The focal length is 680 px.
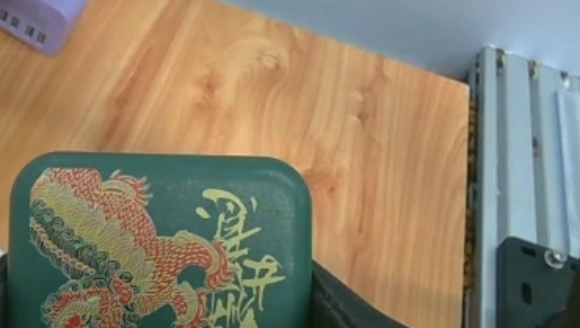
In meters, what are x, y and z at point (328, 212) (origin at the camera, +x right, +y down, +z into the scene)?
(0.024, 0.033, 0.471)

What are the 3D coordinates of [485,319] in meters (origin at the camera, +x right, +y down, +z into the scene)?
(0.121, 0.099, 0.455)

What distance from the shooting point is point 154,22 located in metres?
0.53

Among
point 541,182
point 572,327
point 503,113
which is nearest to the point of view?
point 572,327

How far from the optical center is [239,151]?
0.48m

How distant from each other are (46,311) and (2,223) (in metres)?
0.30

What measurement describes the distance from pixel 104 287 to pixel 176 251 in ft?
0.05

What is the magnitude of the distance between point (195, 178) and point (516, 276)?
0.40 metres

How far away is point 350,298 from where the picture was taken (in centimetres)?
11.7

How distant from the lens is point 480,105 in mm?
599

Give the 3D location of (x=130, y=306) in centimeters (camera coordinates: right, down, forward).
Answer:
(-2.8, 2.5, 11.5)

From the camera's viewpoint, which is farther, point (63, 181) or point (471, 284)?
point (471, 284)

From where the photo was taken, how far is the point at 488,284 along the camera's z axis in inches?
18.64

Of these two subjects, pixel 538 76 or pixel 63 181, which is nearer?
pixel 63 181

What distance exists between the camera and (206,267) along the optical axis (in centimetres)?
11.8

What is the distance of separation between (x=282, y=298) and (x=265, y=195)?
1.8 cm

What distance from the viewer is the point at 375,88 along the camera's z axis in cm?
56.4

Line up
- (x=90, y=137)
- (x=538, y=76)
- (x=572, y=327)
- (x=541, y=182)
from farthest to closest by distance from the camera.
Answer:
(x=538, y=76), (x=541, y=182), (x=90, y=137), (x=572, y=327)

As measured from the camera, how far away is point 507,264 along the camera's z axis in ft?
1.57

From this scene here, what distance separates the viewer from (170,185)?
118 mm

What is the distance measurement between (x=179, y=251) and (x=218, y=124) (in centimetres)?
37.4

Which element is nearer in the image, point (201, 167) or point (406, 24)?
point (201, 167)

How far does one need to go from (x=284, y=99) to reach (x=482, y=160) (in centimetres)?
15.9
